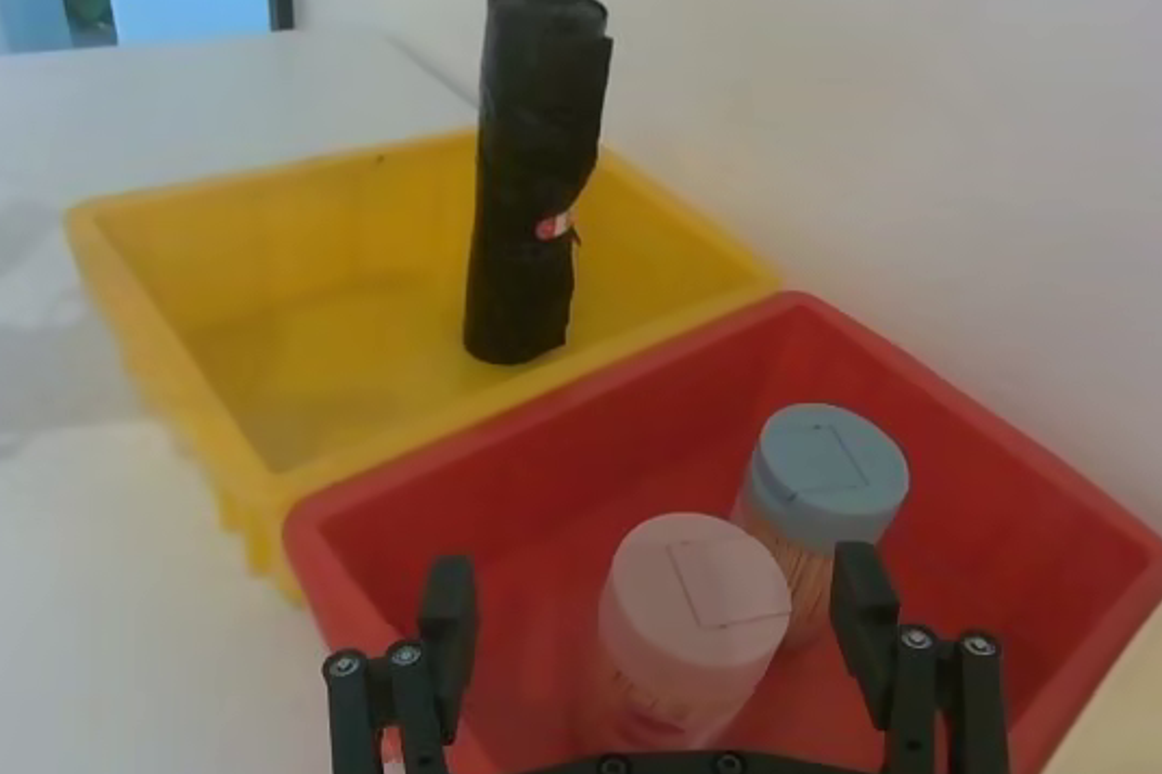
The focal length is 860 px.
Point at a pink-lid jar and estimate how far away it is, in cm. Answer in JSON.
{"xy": [692, 603], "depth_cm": 22.5}
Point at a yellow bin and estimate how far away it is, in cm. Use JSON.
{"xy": [282, 304], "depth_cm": 41.0}
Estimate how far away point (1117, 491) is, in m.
0.361
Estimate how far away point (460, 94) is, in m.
0.635
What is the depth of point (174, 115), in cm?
53.2
